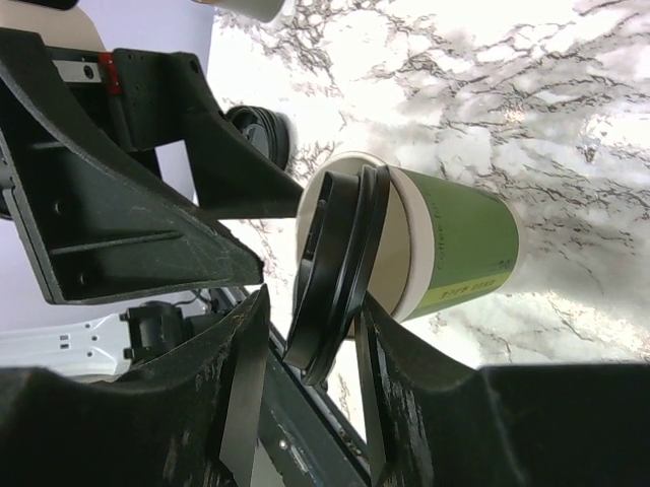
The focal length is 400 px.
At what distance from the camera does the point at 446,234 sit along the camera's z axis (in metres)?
0.17

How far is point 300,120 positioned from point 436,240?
0.30 metres

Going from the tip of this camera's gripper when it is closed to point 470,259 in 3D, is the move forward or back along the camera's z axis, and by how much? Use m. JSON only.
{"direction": "forward", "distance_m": 0.034}

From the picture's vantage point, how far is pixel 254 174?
23.9 centimetres

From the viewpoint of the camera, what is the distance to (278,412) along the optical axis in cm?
47.8

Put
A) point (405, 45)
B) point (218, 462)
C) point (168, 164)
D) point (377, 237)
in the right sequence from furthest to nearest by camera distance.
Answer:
point (168, 164), point (405, 45), point (377, 237), point (218, 462)

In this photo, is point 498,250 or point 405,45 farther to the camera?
point 405,45

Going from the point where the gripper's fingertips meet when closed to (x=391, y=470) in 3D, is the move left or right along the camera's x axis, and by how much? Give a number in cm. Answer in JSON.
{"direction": "right", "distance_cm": 1.8}

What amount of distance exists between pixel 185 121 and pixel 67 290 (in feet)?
0.41

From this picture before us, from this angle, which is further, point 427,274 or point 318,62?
point 318,62

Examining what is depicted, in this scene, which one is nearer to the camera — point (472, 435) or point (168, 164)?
point (472, 435)

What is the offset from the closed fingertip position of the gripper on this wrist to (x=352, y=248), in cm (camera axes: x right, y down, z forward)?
(1.4, -1.9, -2.7)

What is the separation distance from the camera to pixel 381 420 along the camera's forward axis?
3.02 inches

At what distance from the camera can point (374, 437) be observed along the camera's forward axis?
0.294ft

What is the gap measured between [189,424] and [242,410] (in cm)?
3.8

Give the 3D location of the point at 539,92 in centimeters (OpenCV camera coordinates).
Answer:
(11.7, -8.5, 21.9)

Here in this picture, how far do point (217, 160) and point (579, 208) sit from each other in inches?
7.97

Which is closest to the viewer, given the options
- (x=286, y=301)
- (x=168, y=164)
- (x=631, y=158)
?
(x=631, y=158)

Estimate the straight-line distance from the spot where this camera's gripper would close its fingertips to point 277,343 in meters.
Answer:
0.35

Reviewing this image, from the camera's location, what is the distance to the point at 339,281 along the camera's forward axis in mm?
123

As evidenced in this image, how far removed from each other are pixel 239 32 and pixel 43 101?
1.577 ft

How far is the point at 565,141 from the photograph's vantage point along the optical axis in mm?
208

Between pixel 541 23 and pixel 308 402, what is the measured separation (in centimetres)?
38.7

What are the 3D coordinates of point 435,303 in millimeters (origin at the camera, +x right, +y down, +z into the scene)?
(48, 26, 178)

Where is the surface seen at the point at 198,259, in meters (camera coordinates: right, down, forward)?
(-0.051, 0.005, 0.157)

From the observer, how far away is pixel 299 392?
443 mm

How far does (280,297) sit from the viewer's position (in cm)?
46.9
